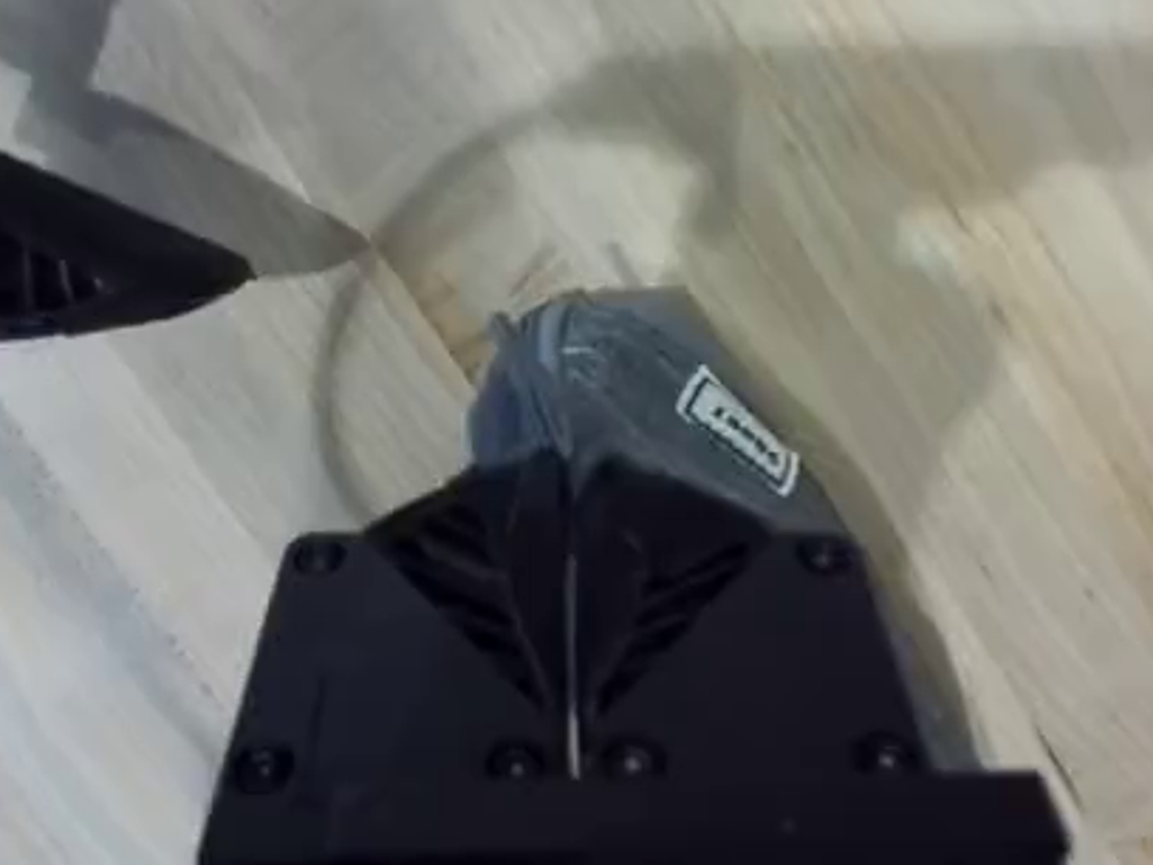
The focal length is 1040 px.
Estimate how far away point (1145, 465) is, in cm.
29.9
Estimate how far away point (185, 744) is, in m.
0.36
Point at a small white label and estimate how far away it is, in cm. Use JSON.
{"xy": [710, 408], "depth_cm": 23.9}
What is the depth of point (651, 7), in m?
0.29
